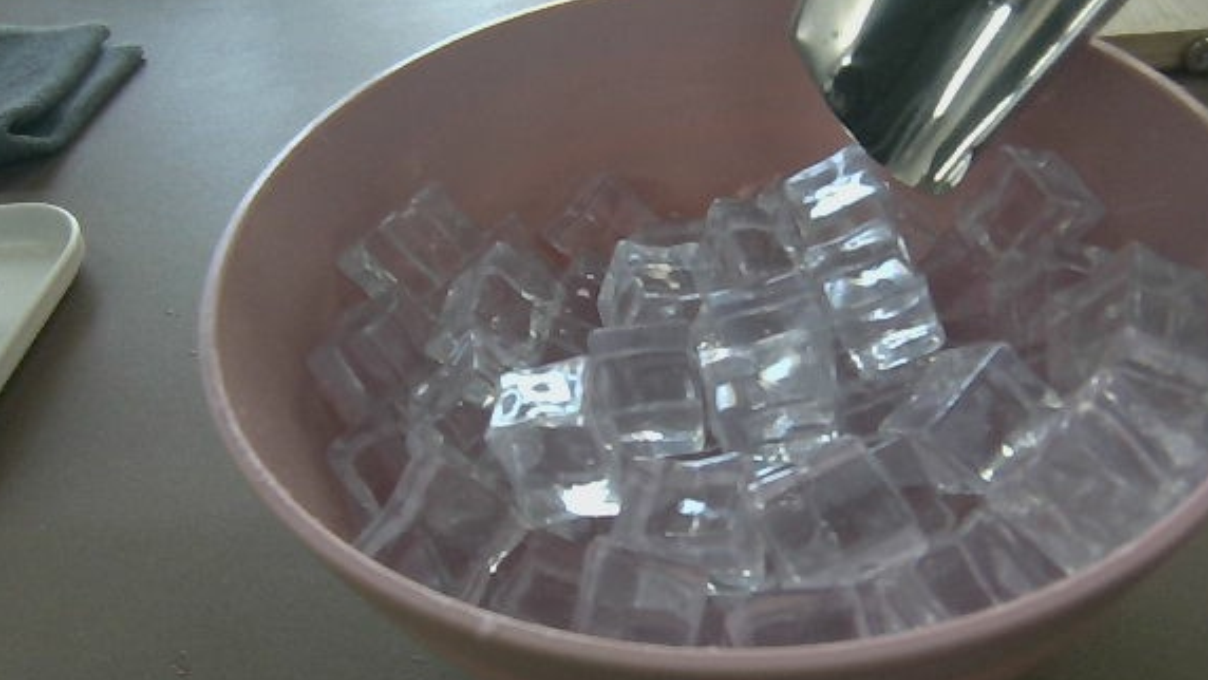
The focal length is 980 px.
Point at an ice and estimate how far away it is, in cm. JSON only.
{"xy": [643, 368], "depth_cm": 20.5}
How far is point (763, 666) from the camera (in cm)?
12.3
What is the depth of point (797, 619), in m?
0.16
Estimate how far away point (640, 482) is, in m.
0.18
